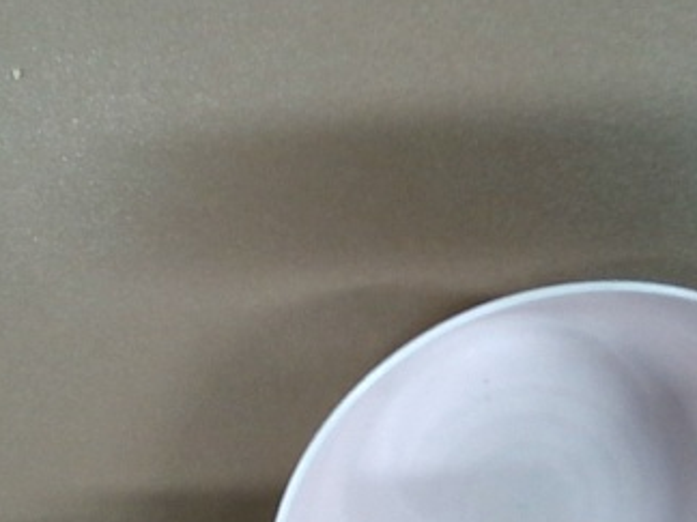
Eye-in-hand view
From this vantage point, how far off is the spot at column 203, row 11?
=> 6.8 in
From this vantage point, how far off is the spot at column 39, row 39?
=> 6.7 in
From this vantage point, how far off is the spot at column 409, row 153?
=> 7.0 in
From this vantage point, how far off is the spot at column 663, row 11?
=> 7.0 in
From this vantage point, how far off is the spot at column 562, row 430?
=> 7.2 in
From this vantage point, how far off is the spot at column 44, row 426?
=> 7.0 in
What depth does the camera see the spot at column 528, row 516 at?
=> 7.2 in
Give the 3D distance separating the spot at column 663, row 11 and the spot at column 44, row 426.
=> 6.1 in
